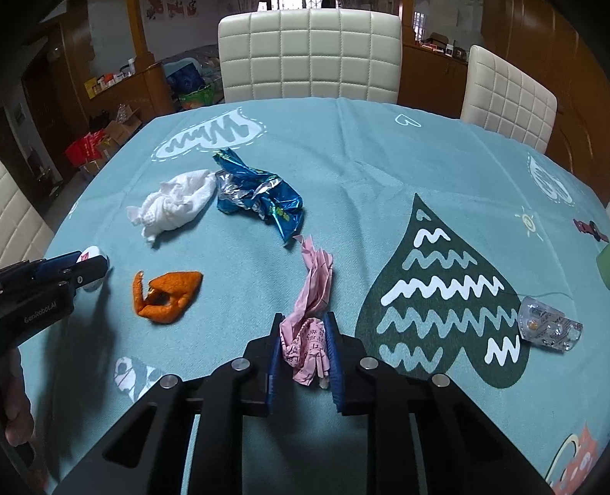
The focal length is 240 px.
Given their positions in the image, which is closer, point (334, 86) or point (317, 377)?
point (317, 377)

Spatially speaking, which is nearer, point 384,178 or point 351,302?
point 351,302

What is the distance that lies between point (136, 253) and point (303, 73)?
0.475m

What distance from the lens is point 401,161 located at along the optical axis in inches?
8.96

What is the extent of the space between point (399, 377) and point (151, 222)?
18.1 centimetres

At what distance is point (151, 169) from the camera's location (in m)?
0.242

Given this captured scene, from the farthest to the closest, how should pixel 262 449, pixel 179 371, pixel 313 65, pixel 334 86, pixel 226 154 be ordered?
pixel 334 86, pixel 313 65, pixel 226 154, pixel 179 371, pixel 262 449

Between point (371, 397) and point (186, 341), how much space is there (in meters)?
0.112

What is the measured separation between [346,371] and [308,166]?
190 millimetres

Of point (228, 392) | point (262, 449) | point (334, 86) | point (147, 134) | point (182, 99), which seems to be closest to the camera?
point (228, 392)

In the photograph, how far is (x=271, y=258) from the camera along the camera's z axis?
0.513 feet

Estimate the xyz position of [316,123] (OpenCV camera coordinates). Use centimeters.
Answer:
(1.6, -16.3, 28.1)

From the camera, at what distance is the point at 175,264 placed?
0.155 m

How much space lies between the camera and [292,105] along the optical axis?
331 mm

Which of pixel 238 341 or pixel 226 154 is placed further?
pixel 226 154

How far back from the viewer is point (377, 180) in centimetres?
20.6

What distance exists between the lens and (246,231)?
0.171m

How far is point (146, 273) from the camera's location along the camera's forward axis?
0.151 meters

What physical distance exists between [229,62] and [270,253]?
1.602 feet

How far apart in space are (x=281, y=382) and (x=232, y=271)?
0.078 m

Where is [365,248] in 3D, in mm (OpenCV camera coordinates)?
(42, 0, 160)

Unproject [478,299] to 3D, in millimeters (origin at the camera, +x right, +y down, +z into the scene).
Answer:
(124, 36, 132)

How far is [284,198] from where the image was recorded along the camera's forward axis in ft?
0.542
